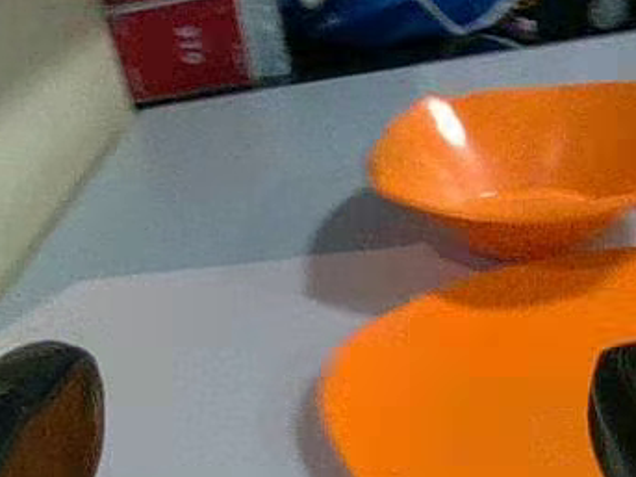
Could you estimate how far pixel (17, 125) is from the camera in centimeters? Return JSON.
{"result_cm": 61.0}
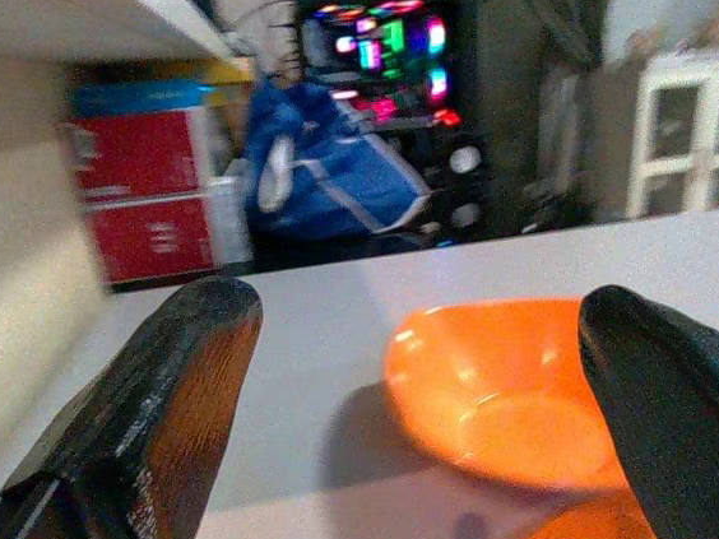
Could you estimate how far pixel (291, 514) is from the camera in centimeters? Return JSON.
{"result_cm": 28.4}
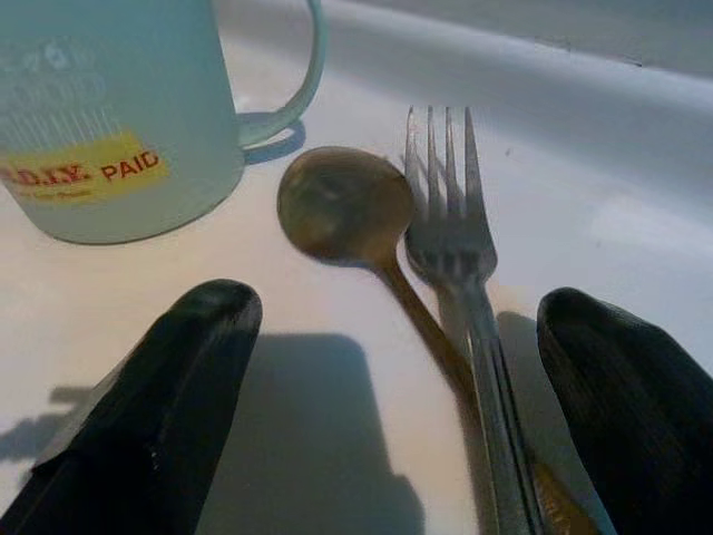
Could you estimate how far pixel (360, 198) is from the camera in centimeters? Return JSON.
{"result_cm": 15.2}
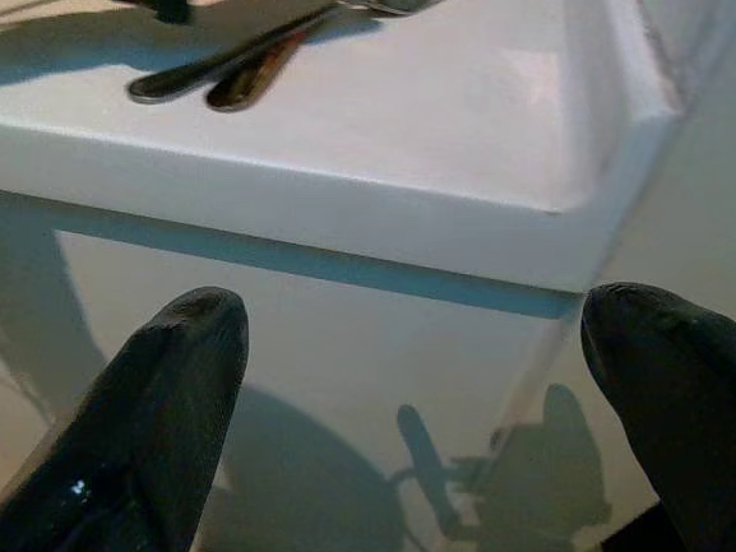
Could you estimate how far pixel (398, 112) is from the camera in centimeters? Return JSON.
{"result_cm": 18.8}
